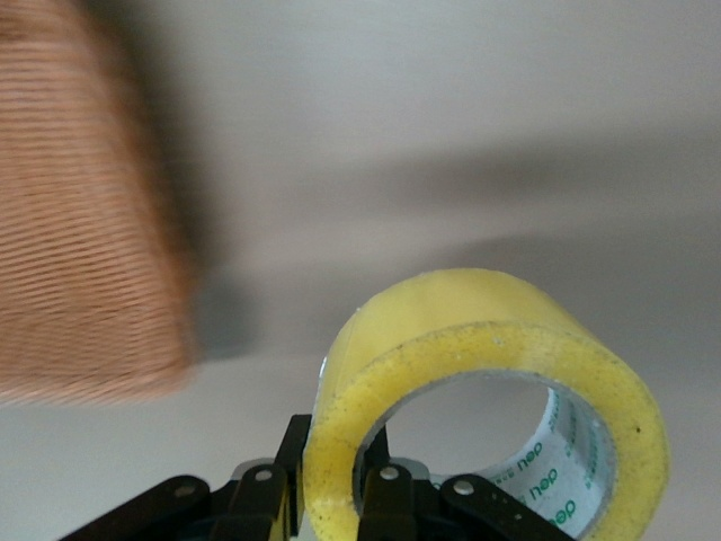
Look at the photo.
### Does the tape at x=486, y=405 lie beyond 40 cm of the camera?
no

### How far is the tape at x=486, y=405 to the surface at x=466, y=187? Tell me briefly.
The estimated distance from the surface at x=466, y=187 to the tape at x=486, y=405 is 14.7 cm.

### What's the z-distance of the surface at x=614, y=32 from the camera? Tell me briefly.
From where the picture was taken, the surface at x=614, y=32 is about 19.5 cm away.

